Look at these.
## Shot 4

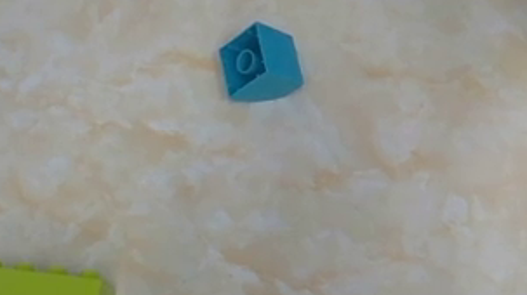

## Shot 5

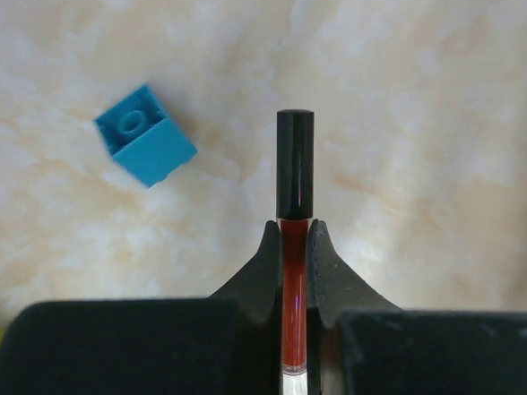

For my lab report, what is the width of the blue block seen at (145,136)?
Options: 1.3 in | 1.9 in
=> 1.3 in
